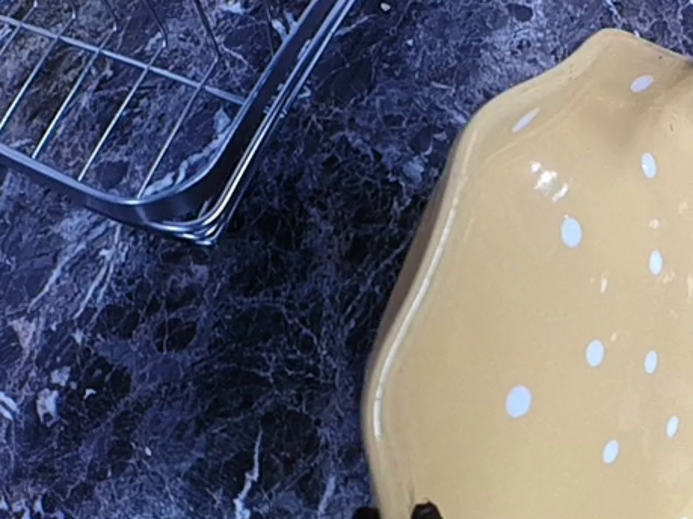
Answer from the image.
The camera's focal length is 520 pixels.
Euclidean point (625, 139)–point (367, 64) (cm)	16.5
camera depth of point (625, 139) (cm)	12.1
camera range to point (367, 64) (cm)	25.7
point (429, 17) depth estimate (cm)	27.0
point (680, 92) minus point (495, 364) depth (cm)	2.1
point (563, 195) z distance from camera (cm)	11.2
point (382, 36) observed depth (cm)	26.3
